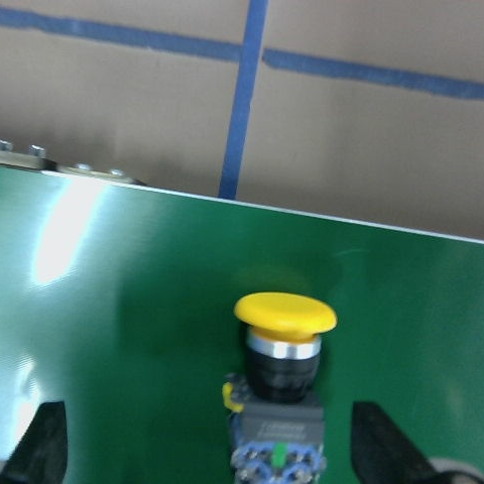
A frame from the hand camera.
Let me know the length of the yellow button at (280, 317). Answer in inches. Approx. 1.7 in.
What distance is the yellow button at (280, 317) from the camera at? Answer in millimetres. Approx. 196 mm.
